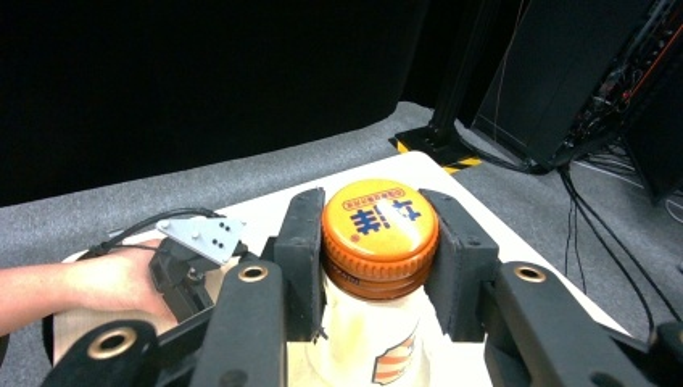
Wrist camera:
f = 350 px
<question>Check whether the distance from the camera to the surface at [66, 112] is below 1.9 meters. True or false?</question>
<answer>True</answer>
<question>Estimate the real-world distance between the surface at [611, 42] and the surface at [252, 120]. I need it in m.</question>
<answer>About 1.37 meters</answer>
<question>Give the pixel coordinates of the bottle.</question>
<answer>[379, 321]</answer>
